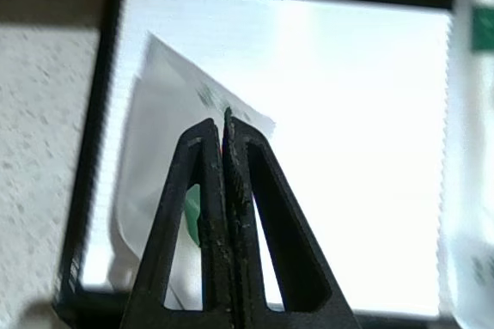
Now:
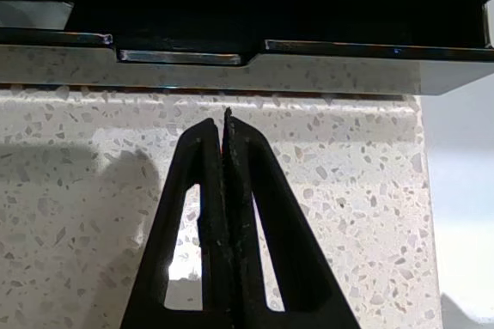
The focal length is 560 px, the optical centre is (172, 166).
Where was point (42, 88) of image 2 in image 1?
out of view
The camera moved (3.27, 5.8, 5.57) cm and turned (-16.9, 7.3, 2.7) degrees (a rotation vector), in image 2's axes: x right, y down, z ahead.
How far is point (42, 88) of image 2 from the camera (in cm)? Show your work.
In image 1: out of view, so can't triangulate
Estimated depth ≈ 21.1 cm
